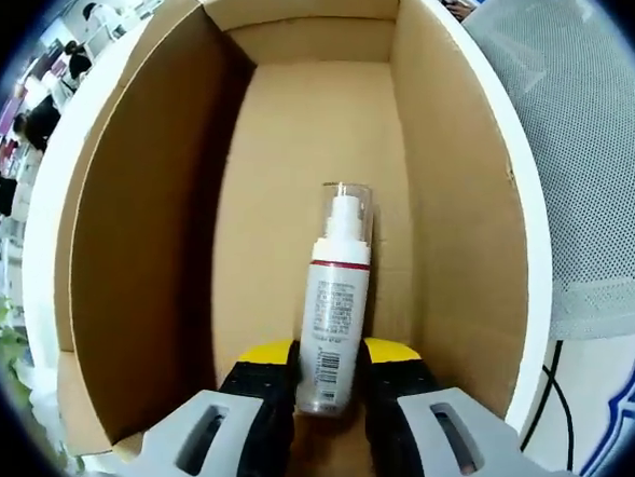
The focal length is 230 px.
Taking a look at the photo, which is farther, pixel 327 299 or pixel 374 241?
pixel 374 241

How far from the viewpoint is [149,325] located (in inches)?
3.54

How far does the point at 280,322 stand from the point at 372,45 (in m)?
0.224

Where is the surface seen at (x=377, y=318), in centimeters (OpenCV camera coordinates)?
(3.4, 4.6, 12.1)

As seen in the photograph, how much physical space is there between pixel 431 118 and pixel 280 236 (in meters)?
0.106

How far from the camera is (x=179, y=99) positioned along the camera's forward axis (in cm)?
10.5

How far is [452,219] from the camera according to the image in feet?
0.259

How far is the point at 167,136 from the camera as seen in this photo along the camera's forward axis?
0.103 meters

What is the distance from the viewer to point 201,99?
0.125m

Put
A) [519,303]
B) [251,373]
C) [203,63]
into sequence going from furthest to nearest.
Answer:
[203,63]
[251,373]
[519,303]

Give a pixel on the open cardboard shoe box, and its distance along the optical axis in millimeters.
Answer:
(150, 253), 98 millimeters

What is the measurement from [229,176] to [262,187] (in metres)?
0.028

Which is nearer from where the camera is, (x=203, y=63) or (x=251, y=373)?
(x=251, y=373)

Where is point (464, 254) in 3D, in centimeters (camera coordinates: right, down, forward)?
(5.2, 0.6, 6.9)

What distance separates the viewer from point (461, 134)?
2.57 inches

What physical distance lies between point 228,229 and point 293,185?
0.050 m

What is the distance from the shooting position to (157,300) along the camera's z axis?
0.328ft

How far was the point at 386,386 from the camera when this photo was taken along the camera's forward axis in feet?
0.211

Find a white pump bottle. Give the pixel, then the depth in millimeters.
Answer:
[333, 307], 100 millimeters
